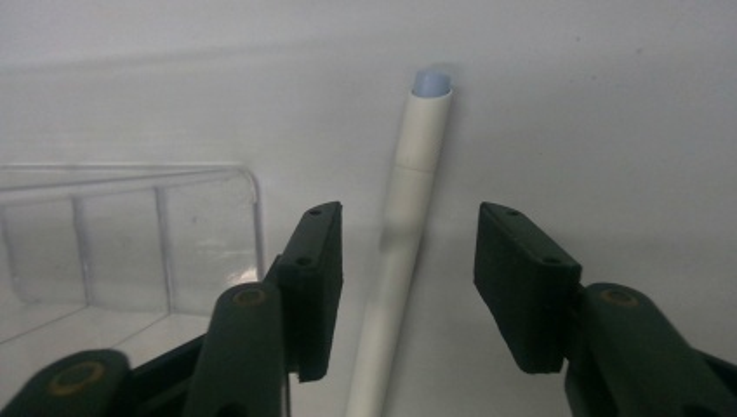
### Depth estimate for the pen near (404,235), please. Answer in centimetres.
11.8

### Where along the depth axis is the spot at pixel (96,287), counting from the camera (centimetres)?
16.6

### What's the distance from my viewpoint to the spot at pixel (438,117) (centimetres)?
11.2

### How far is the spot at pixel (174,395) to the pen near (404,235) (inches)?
3.0

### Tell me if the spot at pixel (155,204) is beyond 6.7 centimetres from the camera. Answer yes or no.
yes

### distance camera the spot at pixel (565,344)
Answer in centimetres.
6.8

